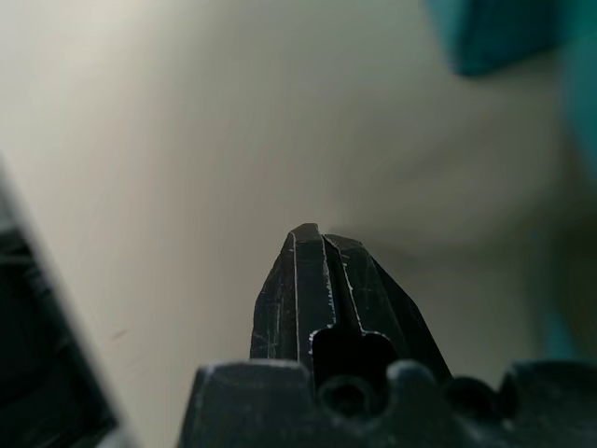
Where along the depth axis is the surface at <395, 287>, counting from the camera in centimetres? Answer: 7cm.
Find the distance between the surface at <331, 293> and the camera. [centimetres] Answer: 7cm.
How far does the camera sit from the surface at <371, 310> in centimetres? Answer: 6cm.
How far away from the viewer does the surface at <353, 320> sit in centimetres? Answer: 6cm.
Depth estimate for the surface at <408, 320>, please. [centimetres] Answer: 6cm.
is the camera less than 9.3cm away from the surface at <329, 262> Answer: Yes.
How far back from the lens is the surface at <428, 350> in centimetres? Answer: 6cm.
